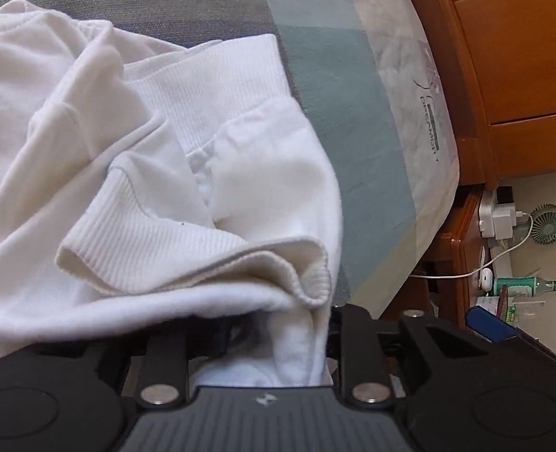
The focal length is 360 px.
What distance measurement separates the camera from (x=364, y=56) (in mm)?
351

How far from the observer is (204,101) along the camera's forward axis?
5.49 inches

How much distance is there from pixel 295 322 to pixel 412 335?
0.104ft

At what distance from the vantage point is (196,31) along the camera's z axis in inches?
7.33

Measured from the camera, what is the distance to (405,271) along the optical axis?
1.360ft

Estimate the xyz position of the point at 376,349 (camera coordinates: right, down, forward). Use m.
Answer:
(0.023, 0.029, 0.080)

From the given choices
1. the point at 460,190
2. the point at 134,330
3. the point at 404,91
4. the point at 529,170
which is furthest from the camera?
the point at 460,190

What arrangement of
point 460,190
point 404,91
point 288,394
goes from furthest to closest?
point 460,190 → point 404,91 → point 288,394

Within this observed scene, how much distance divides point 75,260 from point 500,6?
2.488ft

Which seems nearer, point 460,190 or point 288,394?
point 288,394

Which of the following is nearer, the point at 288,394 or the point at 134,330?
the point at 288,394

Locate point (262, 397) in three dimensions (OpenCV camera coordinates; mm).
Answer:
(-3, 32, 62)

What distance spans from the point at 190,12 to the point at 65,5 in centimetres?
7.9

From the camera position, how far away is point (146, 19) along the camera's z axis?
6.29 inches

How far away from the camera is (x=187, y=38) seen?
182 millimetres

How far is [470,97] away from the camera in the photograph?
0.59 metres

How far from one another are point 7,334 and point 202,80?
0.394 feet

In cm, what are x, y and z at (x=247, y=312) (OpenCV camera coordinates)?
(-0.8, 2.3, 9.3)

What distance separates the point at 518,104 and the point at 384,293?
50.0 centimetres

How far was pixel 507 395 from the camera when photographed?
0.06 metres

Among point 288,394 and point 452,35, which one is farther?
point 452,35

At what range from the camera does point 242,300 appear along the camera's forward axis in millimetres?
91

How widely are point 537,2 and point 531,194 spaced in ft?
1.48
